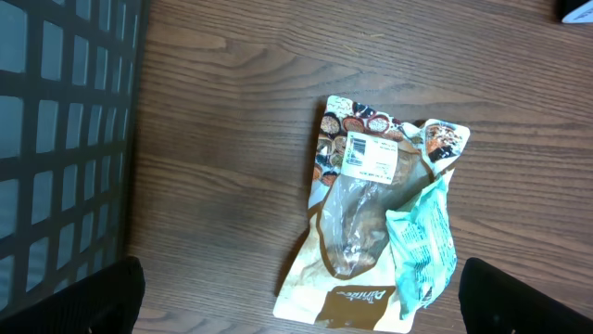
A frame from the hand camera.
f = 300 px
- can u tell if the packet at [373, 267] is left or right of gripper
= right
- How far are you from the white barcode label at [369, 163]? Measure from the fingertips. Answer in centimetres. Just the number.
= 19.5
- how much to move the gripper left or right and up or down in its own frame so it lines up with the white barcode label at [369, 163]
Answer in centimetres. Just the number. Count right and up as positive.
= 6.5, -4.5
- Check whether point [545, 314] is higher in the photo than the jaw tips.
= no
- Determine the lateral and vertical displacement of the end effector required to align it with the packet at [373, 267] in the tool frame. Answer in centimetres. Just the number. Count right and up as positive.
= 7.4, -14.4
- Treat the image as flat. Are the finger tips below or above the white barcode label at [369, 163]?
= below
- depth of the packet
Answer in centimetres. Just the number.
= 29.3
